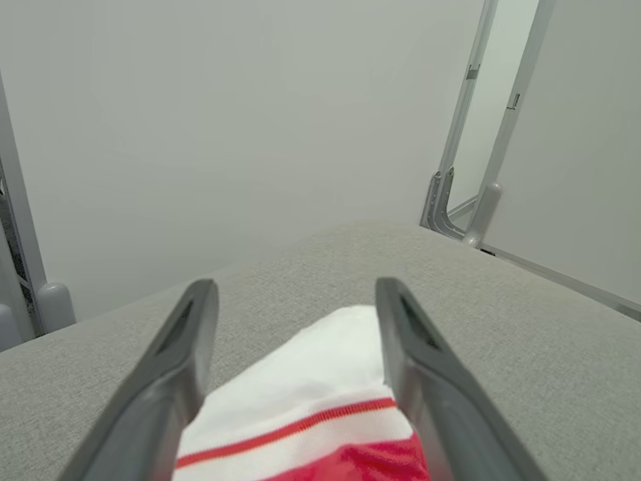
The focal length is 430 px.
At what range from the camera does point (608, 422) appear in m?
0.33

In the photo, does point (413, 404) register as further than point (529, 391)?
No

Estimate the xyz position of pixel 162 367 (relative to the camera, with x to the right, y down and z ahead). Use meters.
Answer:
(-0.029, 0.023, 0.078)

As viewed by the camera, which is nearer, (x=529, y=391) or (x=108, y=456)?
(x=108, y=456)

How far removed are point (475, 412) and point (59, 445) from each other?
9.96 inches

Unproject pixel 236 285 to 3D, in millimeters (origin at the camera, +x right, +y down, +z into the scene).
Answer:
(-80, 43, 412)

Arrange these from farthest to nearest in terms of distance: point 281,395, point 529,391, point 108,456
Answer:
point 529,391
point 281,395
point 108,456

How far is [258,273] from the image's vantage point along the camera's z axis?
44.3 centimetres

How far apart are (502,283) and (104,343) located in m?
0.41

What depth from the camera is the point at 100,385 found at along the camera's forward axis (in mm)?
276

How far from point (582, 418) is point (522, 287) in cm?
18.9

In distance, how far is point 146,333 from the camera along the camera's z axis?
0.33 m

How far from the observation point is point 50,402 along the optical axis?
259 mm

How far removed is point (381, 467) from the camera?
0.26 meters

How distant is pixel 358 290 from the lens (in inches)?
17.30

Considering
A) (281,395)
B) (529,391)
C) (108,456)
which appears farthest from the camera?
(529,391)

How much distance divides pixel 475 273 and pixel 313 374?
286 mm

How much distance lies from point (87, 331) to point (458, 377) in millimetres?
331

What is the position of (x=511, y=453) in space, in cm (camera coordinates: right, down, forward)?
(2.8, 3.1, 6.3)

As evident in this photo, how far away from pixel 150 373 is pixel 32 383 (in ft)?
0.86

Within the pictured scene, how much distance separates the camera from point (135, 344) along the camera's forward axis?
32.0 centimetres

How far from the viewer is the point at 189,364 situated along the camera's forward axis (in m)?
0.08
